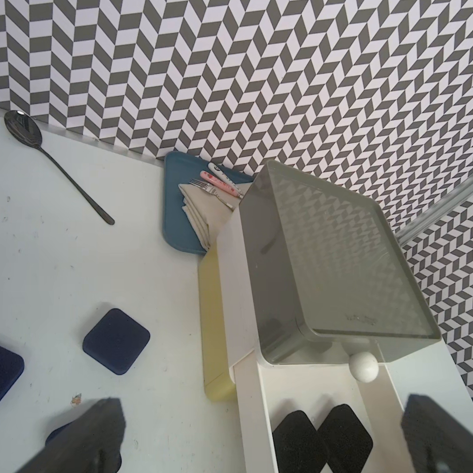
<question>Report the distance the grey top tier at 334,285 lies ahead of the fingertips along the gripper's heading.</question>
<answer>The grey top tier at 334,285: 18.5 cm.</answer>
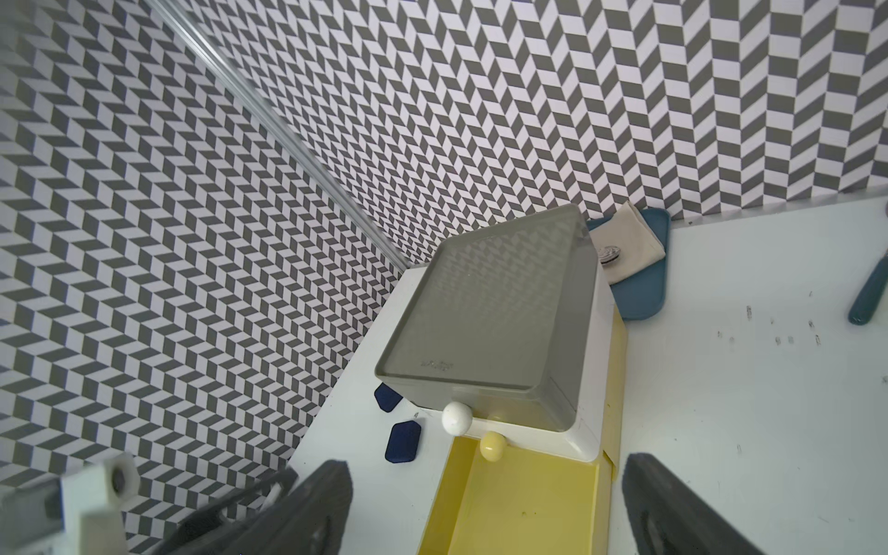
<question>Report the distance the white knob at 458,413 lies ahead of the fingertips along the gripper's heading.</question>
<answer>The white knob at 458,413: 14.0 cm.</answer>
